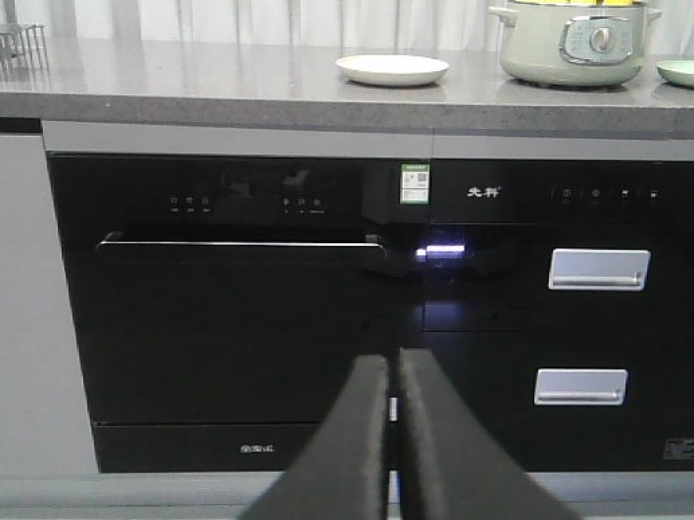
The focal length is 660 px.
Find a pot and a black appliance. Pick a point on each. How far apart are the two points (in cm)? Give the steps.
Pot: pixel (555, 43), depth: about 108.8 cm
Black appliance: pixel (581, 294), depth: about 115.7 cm
Gap in the image plane: about 42.1 cm
Depth gap = 115.7 - 108.8 = 6.9 cm
Total distance = sqrt(gap in the image plane^2 + depth gap^2) = sqrt(42.1^2 + 6.9^2) = 42.7 cm
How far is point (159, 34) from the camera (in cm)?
158.7
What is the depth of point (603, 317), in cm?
117.6
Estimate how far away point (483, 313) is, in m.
1.162
